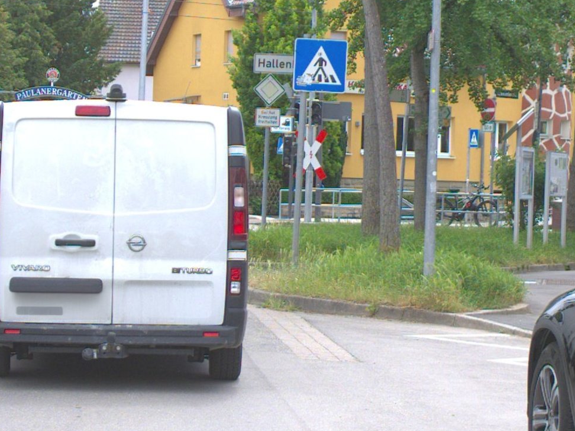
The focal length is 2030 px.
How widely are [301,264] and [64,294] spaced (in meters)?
10.3

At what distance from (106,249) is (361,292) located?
27.3 ft

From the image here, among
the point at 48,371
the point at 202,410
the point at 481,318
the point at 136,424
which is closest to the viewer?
the point at 136,424

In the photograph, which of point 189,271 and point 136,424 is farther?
point 189,271

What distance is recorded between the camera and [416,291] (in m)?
20.7

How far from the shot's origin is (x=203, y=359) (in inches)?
517

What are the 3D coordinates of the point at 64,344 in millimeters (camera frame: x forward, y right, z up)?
(13048, -1441, -828)

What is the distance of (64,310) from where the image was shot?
13.2m

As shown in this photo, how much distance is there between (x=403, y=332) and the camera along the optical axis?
1910 cm

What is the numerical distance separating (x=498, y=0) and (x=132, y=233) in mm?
17213

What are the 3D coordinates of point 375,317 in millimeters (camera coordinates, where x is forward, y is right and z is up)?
(20521, 884, -1024)

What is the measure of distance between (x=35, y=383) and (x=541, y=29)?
76.1ft

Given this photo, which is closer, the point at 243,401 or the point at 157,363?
the point at 243,401

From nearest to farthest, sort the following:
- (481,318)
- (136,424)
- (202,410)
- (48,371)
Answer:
(136,424), (202,410), (48,371), (481,318)

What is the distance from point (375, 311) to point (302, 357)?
443cm

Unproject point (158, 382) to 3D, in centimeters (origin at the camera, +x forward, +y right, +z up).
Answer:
(1412, -90, -116)

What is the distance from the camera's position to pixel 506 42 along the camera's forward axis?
34414 millimetres

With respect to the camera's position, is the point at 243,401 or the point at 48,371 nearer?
the point at 243,401

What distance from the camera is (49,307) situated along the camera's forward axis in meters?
13.2

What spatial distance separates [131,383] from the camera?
1405cm

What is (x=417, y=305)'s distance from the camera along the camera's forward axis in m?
20.4

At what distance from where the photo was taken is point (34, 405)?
41.6 ft

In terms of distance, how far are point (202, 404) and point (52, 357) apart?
3.32ft
